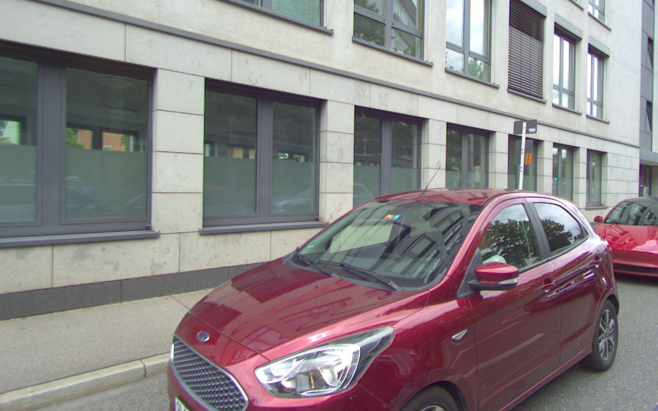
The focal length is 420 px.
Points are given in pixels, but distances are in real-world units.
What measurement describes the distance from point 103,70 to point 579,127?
13.7m

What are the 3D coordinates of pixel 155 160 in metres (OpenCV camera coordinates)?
(-2.19, -0.55, 5.38)

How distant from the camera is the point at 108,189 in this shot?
5197 mm

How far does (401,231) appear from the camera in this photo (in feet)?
12.8

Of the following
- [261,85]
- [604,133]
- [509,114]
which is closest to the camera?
[261,85]

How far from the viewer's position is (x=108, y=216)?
17.1ft

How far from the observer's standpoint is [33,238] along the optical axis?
180 inches

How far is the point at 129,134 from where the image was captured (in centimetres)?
528

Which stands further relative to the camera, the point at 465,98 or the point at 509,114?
the point at 509,114

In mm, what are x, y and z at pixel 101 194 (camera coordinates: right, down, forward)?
(-2729, -132, 5154)

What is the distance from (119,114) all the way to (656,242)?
26.7ft

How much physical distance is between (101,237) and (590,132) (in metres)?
14.9

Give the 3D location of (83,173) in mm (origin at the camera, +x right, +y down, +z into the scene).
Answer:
(-2890, -365, 5054)

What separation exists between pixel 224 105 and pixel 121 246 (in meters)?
4.40

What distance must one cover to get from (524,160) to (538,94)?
3032mm

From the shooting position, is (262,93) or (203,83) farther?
(262,93)

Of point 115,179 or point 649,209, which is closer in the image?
point 115,179

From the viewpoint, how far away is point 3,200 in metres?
4.58

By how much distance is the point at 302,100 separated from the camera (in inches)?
269

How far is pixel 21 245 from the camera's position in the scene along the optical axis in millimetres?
4496

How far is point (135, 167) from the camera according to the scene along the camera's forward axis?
5.36 metres

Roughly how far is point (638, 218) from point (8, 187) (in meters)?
10.9

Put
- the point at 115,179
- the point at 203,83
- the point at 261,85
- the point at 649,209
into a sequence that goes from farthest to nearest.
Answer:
the point at 649,209 > the point at 261,85 > the point at 203,83 > the point at 115,179
